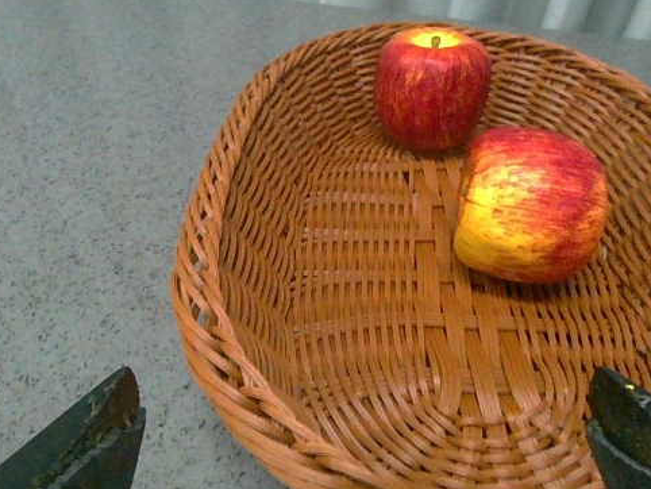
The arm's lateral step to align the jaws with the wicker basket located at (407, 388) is 3 cm to the right.
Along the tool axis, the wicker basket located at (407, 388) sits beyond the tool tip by 8 cm.
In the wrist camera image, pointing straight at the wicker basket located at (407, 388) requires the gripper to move down.
